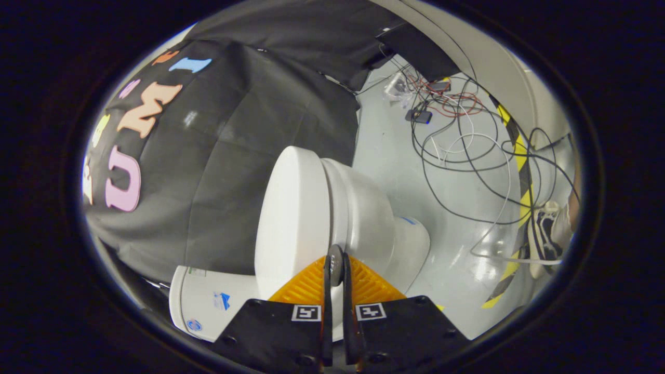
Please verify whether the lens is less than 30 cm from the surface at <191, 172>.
No
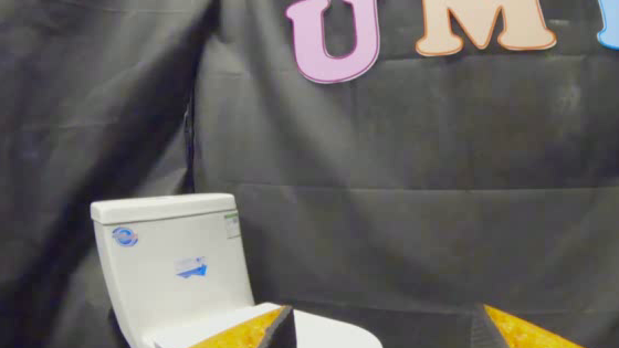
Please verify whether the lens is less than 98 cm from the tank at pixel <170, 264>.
Yes
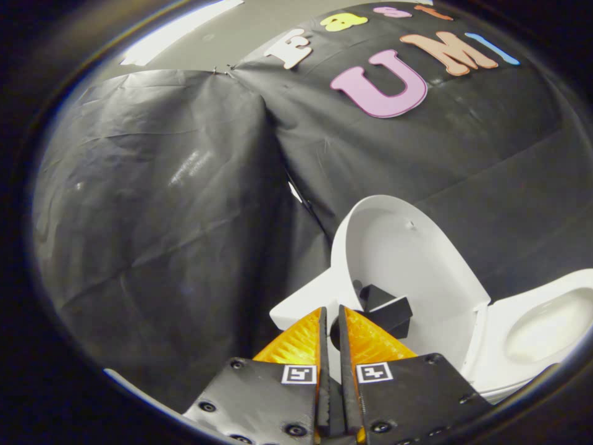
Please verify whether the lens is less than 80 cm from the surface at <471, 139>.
Yes
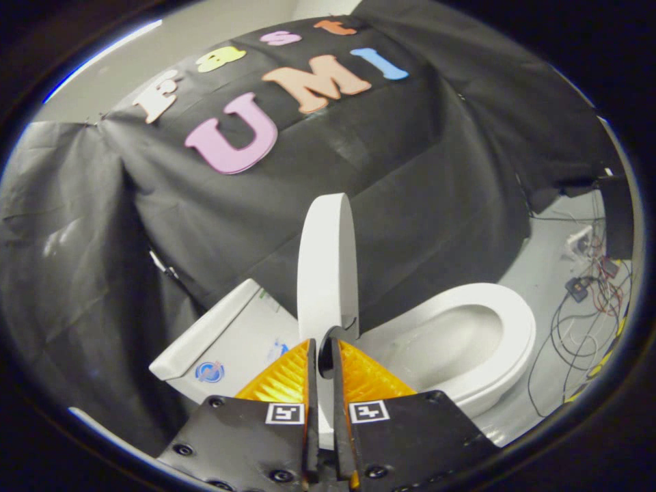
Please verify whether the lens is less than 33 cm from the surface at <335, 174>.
No
